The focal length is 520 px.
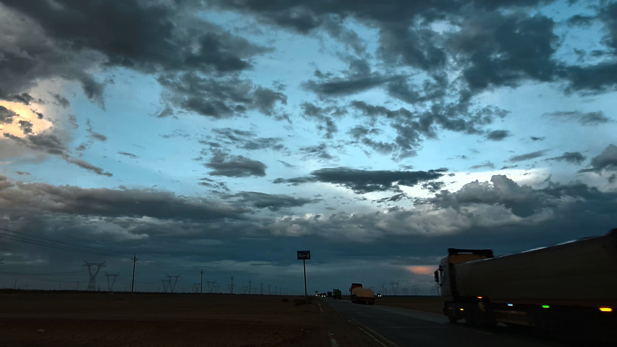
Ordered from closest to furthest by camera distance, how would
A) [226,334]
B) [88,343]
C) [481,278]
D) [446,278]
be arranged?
[88,343] < [226,334] < [481,278] < [446,278]

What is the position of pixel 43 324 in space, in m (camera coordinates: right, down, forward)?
(-16.64, 9.53, 31.24)

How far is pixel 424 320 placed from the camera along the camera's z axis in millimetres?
42784

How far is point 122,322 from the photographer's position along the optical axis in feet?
108

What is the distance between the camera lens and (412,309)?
242ft

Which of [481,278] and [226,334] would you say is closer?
[226,334]

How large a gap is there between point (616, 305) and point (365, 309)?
51543 millimetres

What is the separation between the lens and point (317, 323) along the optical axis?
36.6 m

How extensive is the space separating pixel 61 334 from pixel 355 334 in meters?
15.4

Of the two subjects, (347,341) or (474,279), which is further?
(474,279)

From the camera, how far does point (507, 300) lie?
96.4ft

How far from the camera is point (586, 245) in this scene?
2222cm

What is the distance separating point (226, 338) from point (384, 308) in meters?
55.7

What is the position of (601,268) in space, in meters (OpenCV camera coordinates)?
(10.47, 3.39, 21.16)

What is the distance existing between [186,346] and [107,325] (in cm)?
1231

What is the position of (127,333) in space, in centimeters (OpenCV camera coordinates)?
(-959, 845, 2698)

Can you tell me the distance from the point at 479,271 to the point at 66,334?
2386 cm

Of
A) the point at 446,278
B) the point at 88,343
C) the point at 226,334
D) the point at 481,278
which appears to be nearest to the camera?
the point at 88,343

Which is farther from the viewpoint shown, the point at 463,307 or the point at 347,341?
the point at 463,307

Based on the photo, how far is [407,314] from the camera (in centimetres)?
5590

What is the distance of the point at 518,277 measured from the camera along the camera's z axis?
91.5 ft

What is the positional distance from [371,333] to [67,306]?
52.6 metres

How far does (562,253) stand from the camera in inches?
939
